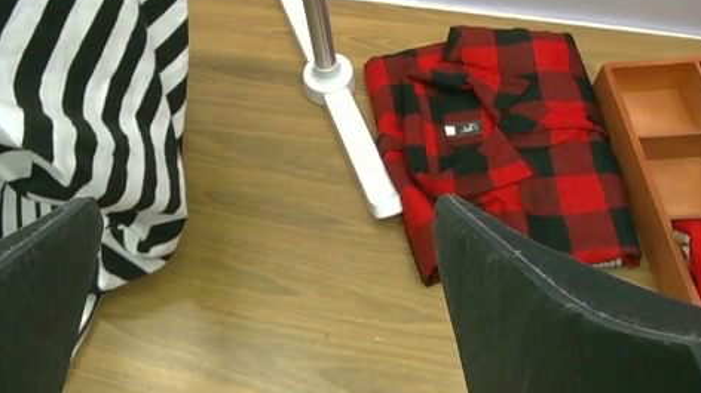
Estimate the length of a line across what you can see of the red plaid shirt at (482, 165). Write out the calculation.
Real span ≈ 21.5 cm
Endpoints: (400, 192), (604, 126)
Span in the image = √((604 − 400)² + (192 − 126)²) = 214 px
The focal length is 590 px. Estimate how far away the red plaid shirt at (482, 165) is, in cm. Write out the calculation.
Distance = focal length × real span ÷ span in the image = 590 × 21.5 ÷ 214 = 59.3 cm
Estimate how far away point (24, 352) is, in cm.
10.7
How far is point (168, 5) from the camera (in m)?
0.518
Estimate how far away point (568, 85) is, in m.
0.601
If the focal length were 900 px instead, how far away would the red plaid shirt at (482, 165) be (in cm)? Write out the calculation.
Distance = focal length × real span ÷ span in the image = 900 × 21.5 ÷ 214 = 90.4 cm
